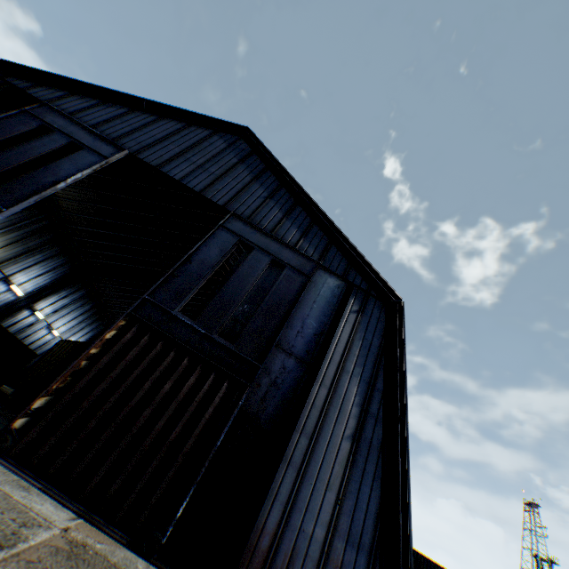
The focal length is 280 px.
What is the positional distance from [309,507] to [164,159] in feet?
49.2

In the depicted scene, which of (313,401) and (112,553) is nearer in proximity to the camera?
(112,553)

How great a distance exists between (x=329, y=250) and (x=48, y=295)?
90.2 feet

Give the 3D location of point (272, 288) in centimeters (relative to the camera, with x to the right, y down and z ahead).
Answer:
(-47, 16, 1119)

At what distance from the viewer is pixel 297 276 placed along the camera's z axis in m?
11.9

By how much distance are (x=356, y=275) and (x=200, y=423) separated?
8.81 metres

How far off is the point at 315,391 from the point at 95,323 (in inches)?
1380

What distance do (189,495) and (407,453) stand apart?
256 inches

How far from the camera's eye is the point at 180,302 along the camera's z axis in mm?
9797

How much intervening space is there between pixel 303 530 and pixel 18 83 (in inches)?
866

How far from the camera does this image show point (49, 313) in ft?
92.2

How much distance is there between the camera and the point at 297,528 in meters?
7.47

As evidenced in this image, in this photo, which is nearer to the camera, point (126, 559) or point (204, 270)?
point (126, 559)

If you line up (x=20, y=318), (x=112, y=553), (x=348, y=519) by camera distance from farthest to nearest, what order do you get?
(x=20, y=318)
(x=348, y=519)
(x=112, y=553)

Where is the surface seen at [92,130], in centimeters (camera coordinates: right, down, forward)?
(-891, -714, 1316)

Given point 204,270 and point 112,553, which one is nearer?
point 112,553

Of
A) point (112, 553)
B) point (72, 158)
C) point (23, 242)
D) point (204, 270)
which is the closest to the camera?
point (112, 553)

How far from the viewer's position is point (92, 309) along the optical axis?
3281 cm

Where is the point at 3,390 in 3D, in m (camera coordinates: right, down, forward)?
(-21.45, 8.10, 21.69)

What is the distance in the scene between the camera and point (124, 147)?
13.4 m

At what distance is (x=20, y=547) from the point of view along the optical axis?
380 cm

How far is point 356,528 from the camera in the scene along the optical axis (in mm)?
7828

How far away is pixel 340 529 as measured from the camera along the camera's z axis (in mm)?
7723
